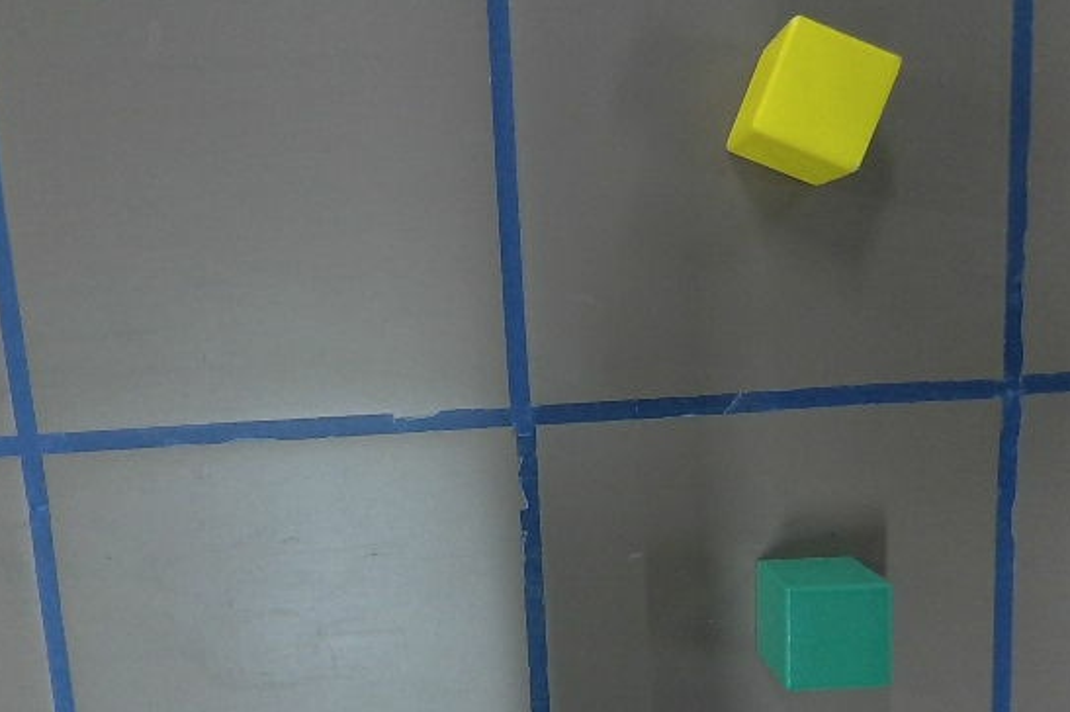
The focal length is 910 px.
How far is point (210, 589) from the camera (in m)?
0.454
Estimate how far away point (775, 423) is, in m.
0.448
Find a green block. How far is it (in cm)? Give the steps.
Location: (824, 609)
Edges: (757, 623), (891, 623)
Apparent size = 891 - 757 = 134 px
Physical size ≈ 6.2 cm
Depth = focal length * physical size / apparent size = 910 * 6.2 / 134 = 42.1 cm
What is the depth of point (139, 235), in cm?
42.7
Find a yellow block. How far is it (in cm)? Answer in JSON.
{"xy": [820, 85], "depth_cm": 37.8}
